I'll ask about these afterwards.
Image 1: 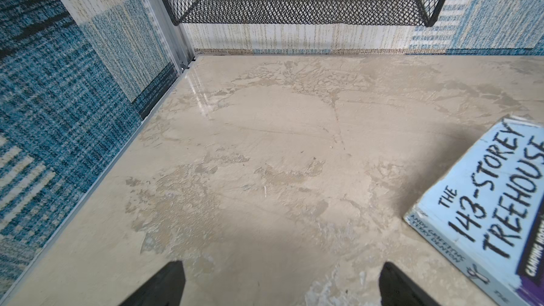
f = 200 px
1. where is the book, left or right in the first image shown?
right
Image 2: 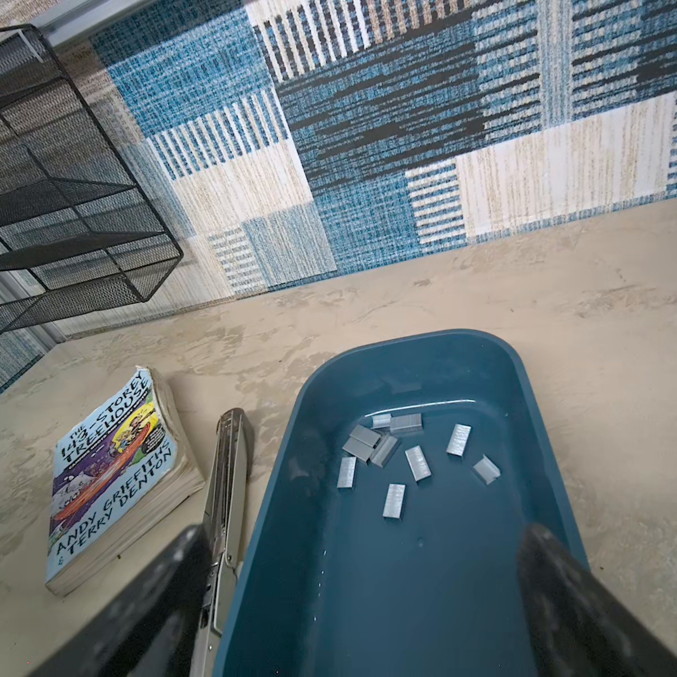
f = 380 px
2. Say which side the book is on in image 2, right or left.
left
